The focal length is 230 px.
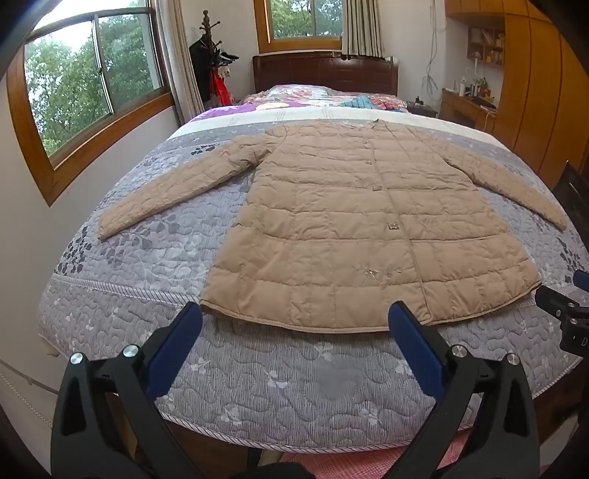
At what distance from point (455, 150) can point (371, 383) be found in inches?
23.58

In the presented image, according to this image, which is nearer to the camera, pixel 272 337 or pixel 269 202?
pixel 272 337

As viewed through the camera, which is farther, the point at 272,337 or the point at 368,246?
the point at 368,246

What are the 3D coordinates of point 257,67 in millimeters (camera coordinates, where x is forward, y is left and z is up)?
(2144, 484, 2164)

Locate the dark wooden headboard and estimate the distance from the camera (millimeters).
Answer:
[324,71], 2146 millimeters

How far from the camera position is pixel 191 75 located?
58.60 inches

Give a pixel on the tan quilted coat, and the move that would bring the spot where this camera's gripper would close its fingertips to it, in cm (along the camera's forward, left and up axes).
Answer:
(368, 228), offset (16.0, -9.6, 5.4)

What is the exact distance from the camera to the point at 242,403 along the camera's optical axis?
0.18m

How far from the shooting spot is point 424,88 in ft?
6.92

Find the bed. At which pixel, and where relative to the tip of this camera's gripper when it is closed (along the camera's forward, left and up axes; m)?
(295,397), offset (0.049, 0.001, -0.111)

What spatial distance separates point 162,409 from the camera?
164 millimetres

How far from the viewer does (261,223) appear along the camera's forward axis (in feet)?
0.99

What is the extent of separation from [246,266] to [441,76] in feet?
11.23

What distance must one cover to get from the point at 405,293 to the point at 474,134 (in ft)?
2.97

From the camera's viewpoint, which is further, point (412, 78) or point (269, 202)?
point (412, 78)

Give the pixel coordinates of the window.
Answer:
(92, 77)

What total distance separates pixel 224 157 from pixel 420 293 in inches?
17.61

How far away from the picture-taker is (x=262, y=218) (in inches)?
12.05

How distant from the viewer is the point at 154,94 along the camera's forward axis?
4.373ft

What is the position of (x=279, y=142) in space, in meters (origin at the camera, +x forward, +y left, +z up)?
(0.486, 0.038, 0.232)

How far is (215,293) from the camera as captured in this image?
0.22 meters
